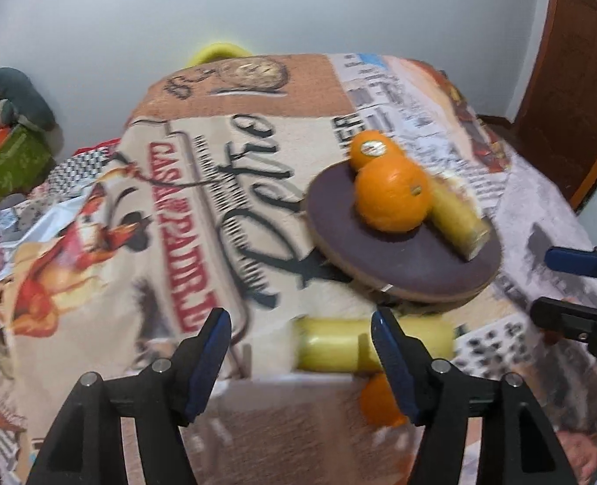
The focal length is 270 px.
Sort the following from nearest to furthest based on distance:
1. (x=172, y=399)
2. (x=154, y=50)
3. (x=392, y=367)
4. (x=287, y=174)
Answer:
1. (x=172, y=399)
2. (x=392, y=367)
3. (x=287, y=174)
4. (x=154, y=50)

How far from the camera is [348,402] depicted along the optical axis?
0.494 feet

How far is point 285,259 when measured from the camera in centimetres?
21.5

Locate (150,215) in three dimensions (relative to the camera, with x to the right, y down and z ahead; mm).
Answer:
(-143, -26, 232)

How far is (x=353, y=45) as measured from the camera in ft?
3.336

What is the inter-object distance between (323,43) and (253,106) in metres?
0.976

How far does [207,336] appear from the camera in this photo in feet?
0.304

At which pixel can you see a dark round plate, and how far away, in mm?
(407, 268), 201 mm

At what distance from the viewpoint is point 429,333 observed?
0.150 meters

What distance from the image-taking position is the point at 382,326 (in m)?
0.101

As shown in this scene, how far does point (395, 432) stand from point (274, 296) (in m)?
0.131

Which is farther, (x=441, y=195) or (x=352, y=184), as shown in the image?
(x=352, y=184)

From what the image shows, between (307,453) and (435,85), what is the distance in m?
0.574

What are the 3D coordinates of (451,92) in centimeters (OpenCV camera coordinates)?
(31.3, -30.9, 42.5)

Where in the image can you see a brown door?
(586, 71)

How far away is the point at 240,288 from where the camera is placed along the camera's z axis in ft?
0.655

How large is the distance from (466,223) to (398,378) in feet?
0.548

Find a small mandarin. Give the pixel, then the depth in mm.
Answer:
(378,401), 129 mm

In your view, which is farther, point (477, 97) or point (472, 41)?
point (477, 97)

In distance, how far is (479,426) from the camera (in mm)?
124
